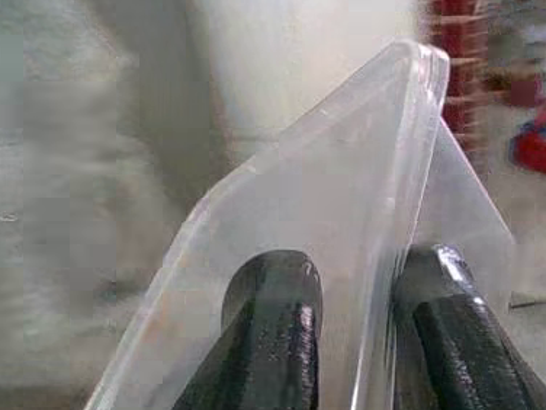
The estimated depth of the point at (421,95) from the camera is 4.4 inches.
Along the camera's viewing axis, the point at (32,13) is 17.3 inches out.
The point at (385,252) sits 3.7 inches from the camera.
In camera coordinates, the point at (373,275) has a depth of 3.6 inches.
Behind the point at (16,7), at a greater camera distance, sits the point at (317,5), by 10.8 inches.
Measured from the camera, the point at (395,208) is 3.9 inches away.
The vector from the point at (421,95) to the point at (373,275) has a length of 1.6 inches.
